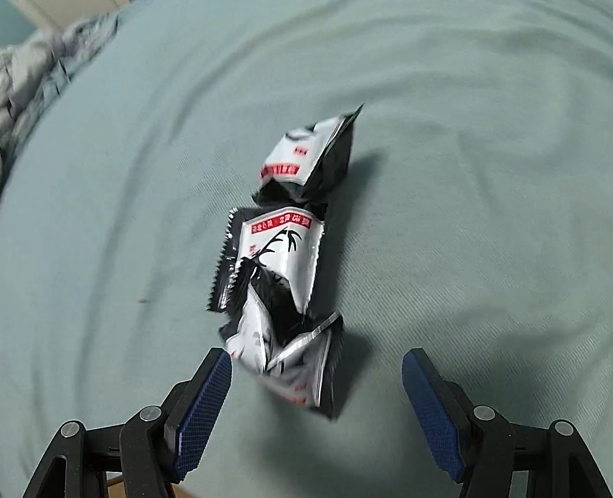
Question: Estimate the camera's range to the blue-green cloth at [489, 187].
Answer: I'd say 124 millimeters.

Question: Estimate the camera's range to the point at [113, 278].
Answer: I'd say 168 millimeters.

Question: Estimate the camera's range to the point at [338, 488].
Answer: I'd say 101 millimeters.

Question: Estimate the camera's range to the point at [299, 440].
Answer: I'd say 113 millimeters.

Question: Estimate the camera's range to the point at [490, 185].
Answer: I'd say 124 millimeters.

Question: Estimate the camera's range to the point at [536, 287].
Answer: I'd say 105 millimeters.

